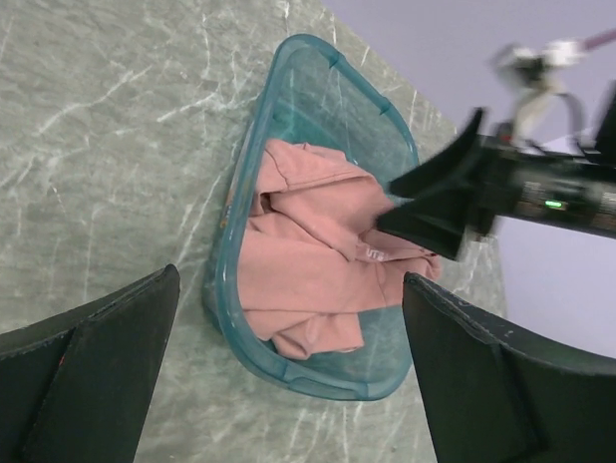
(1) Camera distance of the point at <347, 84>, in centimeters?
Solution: 48.5 cm from the camera.
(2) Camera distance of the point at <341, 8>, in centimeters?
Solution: 62.5 cm from the camera.
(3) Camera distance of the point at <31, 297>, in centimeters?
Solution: 26.7 cm from the camera.
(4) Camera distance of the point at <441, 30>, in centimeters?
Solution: 65.5 cm from the camera.
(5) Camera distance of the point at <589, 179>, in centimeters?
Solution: 29.9 cm from the camera.
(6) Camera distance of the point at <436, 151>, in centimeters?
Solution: 77.7 cm from the camera.
